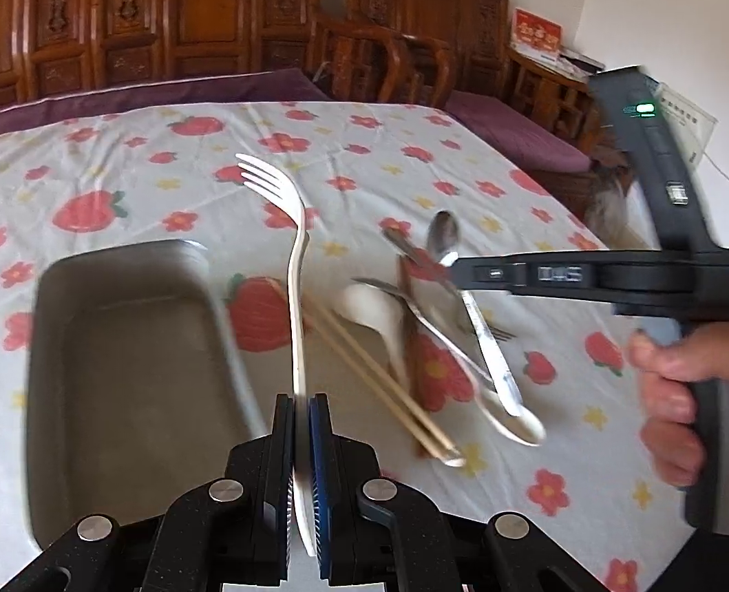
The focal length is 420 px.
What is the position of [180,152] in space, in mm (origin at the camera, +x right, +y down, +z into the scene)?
(-226, -184, 476)

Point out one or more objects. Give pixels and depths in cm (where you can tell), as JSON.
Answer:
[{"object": "metal tray", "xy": [124, 357], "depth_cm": 25.2}, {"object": "cream plastic fork", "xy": [296, 275]}, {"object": "cream spoon", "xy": [375, 312], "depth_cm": 30.8}]

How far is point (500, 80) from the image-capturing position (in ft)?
4.889

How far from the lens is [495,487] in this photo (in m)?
0.247

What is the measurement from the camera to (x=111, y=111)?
2.675 ft

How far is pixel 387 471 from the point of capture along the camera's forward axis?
0.794 feet

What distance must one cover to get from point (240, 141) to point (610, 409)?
52.9 centimetres

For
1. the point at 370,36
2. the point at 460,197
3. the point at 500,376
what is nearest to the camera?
the point at 500,376

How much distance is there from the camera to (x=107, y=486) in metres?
0.188

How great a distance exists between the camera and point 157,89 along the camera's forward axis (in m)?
0.947

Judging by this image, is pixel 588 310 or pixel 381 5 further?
pixel 381 5

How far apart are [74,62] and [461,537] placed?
1.378 meters

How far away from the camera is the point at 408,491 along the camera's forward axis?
78mm

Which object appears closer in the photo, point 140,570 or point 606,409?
point 140,570

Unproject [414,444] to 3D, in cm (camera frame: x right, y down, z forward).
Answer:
(3.4, 9.5, 26.0)

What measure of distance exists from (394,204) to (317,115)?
10.97 inches

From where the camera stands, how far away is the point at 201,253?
0.890ft

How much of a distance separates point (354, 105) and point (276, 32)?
65.7 cm
